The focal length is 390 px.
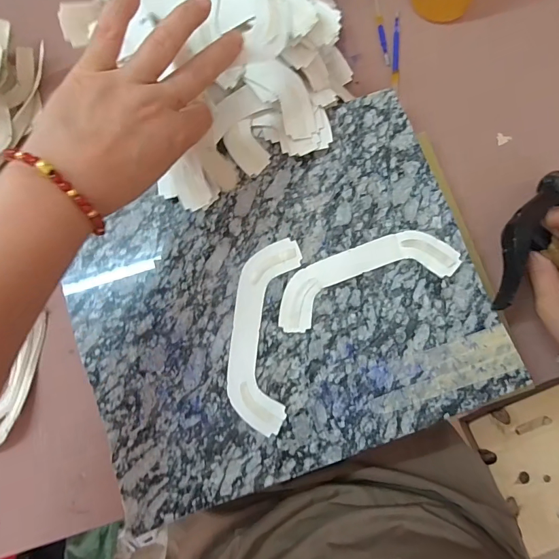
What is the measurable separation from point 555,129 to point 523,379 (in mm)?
264

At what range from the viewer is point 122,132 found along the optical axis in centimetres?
23.6

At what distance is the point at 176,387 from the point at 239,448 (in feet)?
0.244

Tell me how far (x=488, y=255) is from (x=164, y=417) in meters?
0.332

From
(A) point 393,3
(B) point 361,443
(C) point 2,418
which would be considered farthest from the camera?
(A) point 393,3

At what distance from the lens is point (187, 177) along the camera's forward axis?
1.150 feet

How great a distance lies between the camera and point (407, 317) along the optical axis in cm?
34.2

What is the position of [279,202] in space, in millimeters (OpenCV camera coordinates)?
(0, -71, 364)

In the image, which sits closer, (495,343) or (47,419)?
(495,343)

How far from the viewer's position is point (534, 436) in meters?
0.569

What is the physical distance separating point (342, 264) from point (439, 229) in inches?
3.73

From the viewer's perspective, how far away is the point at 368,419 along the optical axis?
1.079 feet

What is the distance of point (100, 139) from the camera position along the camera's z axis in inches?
9.09

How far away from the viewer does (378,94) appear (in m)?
0.380

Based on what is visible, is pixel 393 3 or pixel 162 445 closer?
pixel 162 445

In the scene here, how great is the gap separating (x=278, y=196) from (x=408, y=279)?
14.1 centimetres

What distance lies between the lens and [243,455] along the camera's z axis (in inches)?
12.88

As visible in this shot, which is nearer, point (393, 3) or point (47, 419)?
point (47, 419)

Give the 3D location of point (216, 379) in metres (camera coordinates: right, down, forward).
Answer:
(-0.055, 0.087, 0.338)

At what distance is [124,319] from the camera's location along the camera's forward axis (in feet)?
1.145

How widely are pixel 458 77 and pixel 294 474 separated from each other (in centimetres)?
42.4

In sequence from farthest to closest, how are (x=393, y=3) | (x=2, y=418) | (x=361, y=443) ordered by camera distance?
(x=393, y=3)
(x=2, y=418)
(x=361, y=443)

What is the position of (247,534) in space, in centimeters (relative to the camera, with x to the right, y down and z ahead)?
(-3.2, 24.9, 38.1)
